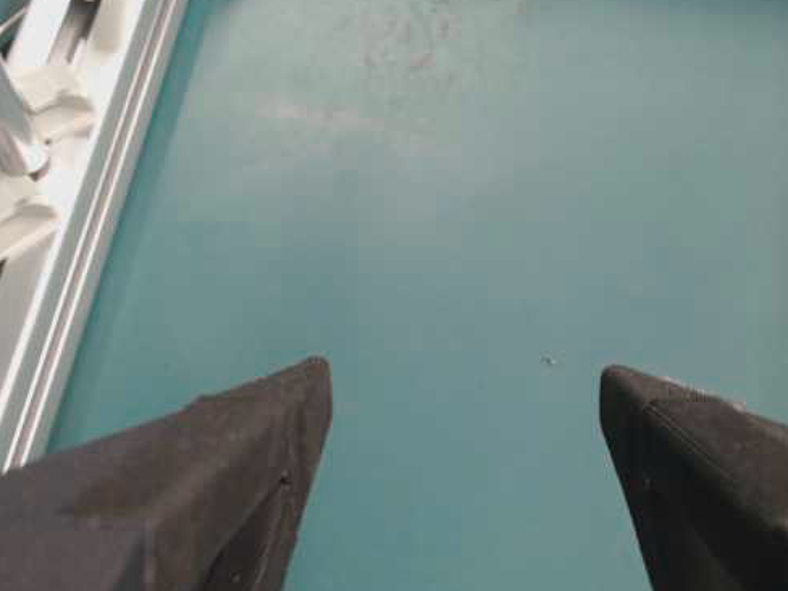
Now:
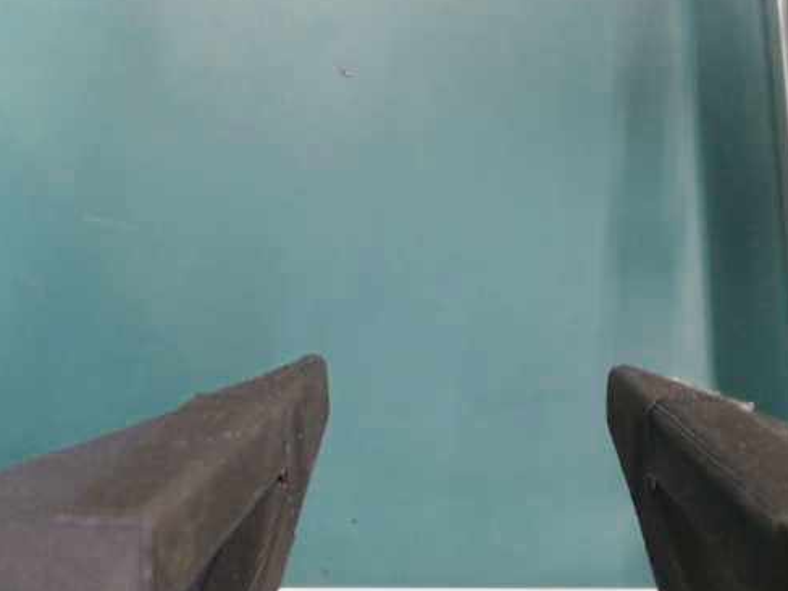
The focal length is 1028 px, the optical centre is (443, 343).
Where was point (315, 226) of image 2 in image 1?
[507, 528]
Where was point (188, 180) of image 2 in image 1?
[373, 460]
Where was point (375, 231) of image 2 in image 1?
[572, 541]
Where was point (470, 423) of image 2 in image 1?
out of view
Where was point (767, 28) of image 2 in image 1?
out of view
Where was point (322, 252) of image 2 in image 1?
[512, 559]
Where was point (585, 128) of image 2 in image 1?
out of view
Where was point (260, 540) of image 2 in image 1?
on the gripper
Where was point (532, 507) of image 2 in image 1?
out of view
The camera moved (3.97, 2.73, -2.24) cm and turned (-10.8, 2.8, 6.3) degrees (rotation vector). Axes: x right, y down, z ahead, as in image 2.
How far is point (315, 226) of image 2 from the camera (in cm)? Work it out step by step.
In image 1: (507, 528)
Lens distortion: small
With the camera's turn undone = (507, 528) rotated by (10.8, -2.8, -6.3) degrees = (465, 327)
Disparity in x = 465 - 315 = 150 px
Pixels from centre = 465 - 443 = 22 px
Depth = (focal length · move right - pixels from centre · move ahead) / disparity = (1028 · 3.97 - 22 · (-2.24)) / 150 = (4081.16 - (-49.28)) / 150 = 4130.44 / 150 = 27.5 cm
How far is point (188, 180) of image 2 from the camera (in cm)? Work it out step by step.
In image 1: (373, 460)
Lens distortion: small
With the camera's turn undone = (373, 460) rotated by (10.8, -2.8, -6.3) degrees = (325, 276)
Disparity in x = 325 - 188 = 137 px
Pixels from centre = 325 - 443 = -118 px
Depth = (focal length · move right - pixels from centre · move ahead) / disparity = (1028 · 3.97 - (-118) · (-2.24)) / 137 = (4081.16 - 264.32) / 137 = 3816.84 / 137 = 27.9 cm
